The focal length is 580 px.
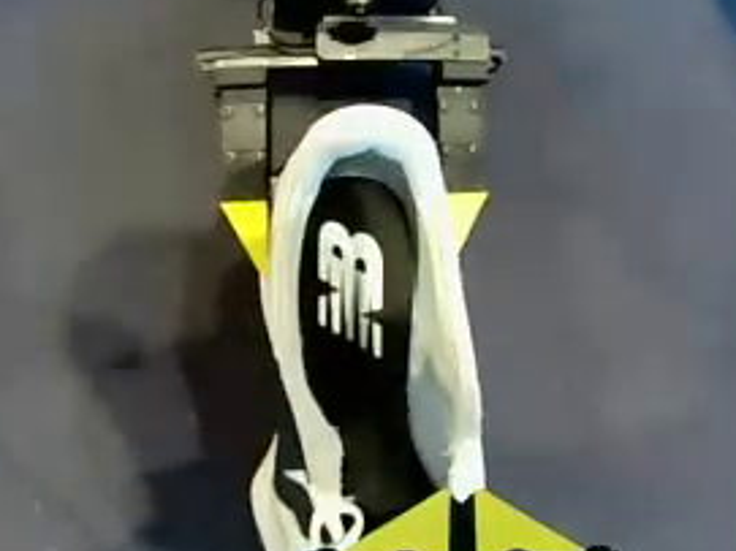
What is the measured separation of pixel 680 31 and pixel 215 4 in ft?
1.007

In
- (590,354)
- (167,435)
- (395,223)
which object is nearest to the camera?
(395,223)

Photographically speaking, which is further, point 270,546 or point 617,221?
point 617,221

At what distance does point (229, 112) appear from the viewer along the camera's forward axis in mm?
238

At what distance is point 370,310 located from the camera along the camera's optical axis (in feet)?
0.848

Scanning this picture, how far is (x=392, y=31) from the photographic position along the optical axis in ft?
0.746

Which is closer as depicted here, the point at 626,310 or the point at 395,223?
the point at 395,223

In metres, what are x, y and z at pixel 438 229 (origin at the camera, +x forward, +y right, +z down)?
(0.212, 0.026, -0.017)

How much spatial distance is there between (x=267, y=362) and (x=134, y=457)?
3.55 inches

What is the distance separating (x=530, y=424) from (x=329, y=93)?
8.35 inches

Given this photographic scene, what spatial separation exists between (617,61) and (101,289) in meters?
0.333

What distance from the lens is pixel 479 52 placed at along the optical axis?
23.1cm

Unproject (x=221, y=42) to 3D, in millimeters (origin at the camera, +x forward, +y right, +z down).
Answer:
(293, -85, -127)

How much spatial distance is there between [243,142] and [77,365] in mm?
147

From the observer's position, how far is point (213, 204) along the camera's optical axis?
0.945 ft

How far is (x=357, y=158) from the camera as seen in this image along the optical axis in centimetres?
21.5

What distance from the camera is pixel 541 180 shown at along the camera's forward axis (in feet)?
1.022

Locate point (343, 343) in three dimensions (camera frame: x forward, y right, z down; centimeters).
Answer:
(25.8, -1.1, 3.0)

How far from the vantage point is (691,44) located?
33.3cm

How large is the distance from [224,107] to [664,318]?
0.900ft

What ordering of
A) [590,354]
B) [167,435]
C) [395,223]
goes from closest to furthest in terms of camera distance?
[395,223] < [167,435] < [590,354]

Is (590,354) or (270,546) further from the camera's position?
(590,354)

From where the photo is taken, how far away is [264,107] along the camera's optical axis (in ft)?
0.786
